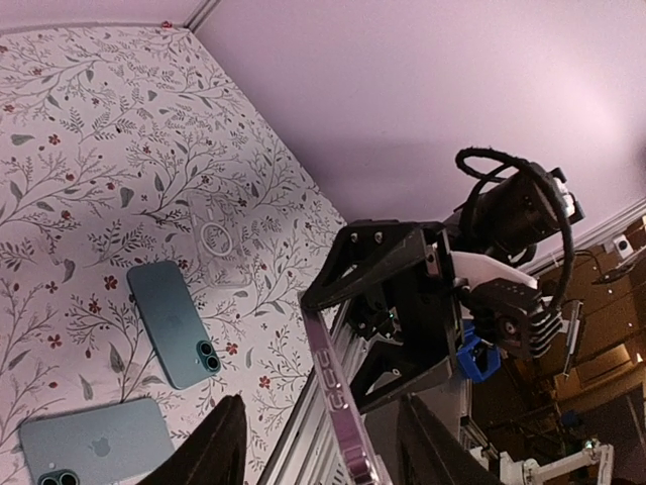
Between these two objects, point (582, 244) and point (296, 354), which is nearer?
point (296, 354)

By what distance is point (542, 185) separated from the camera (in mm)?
219

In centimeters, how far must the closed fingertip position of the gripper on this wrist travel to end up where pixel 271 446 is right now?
34.7

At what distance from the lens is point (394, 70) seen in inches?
26.45

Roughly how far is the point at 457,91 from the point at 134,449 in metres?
0.802

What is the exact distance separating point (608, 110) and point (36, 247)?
3.328 ft

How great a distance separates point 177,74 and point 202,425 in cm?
67.8

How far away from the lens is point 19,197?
0.888ft

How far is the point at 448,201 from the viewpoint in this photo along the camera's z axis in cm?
76.4

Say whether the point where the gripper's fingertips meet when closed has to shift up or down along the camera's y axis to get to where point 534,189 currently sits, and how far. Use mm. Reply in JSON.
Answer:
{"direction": "up", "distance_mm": 87}

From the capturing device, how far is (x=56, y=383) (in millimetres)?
229

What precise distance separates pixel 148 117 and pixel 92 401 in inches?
16.41

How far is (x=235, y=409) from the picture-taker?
0.085 m

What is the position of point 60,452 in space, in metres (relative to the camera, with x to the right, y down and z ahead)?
(-0.223, 0.184, 0.196)

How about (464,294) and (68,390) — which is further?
(68,390)

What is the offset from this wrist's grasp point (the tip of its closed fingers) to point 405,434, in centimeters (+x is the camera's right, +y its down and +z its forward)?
(2.3, 0.3, -1.1)

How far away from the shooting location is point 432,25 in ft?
1.977

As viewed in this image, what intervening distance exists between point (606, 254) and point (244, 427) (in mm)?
930

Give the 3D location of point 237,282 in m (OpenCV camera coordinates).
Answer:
(-0.114, 0.062, 0.468)

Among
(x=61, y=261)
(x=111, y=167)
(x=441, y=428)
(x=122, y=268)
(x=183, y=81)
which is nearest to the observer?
(x=441, y=428)

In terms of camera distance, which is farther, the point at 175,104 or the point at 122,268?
the point at 175,104

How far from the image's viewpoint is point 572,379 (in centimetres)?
361.0

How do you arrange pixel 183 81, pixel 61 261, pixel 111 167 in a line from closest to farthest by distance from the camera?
1. pixel 61 261
2. pixel 111 167
3. pixel 183 81

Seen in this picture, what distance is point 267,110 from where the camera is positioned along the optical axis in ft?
2.619

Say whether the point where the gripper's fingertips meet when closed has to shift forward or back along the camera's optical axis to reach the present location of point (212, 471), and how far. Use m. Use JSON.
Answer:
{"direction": "back", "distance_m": 0.030}

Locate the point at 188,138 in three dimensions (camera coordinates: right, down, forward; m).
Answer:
(-0.218, -0.164, 0.528)

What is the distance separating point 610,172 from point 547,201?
64.7 cm
